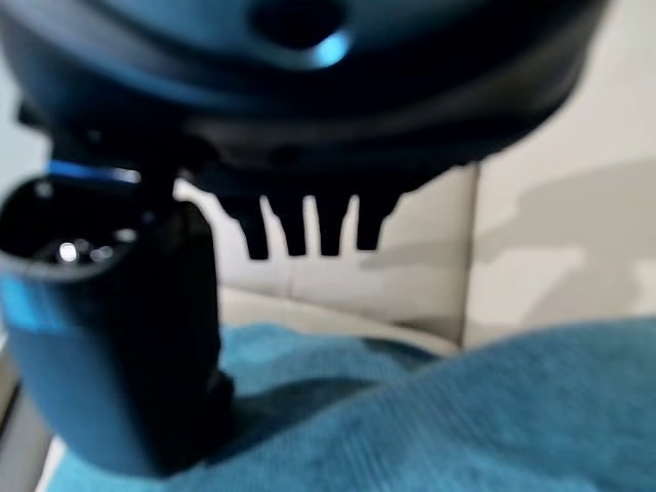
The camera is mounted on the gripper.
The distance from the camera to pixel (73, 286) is 4.5 cm.
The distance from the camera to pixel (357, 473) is 6.3 cm.
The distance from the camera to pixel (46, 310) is 4.5 cm.
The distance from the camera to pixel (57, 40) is 3.7 cm.
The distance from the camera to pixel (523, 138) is 6.0 cm.
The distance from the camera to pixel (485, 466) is 5.8 cm.
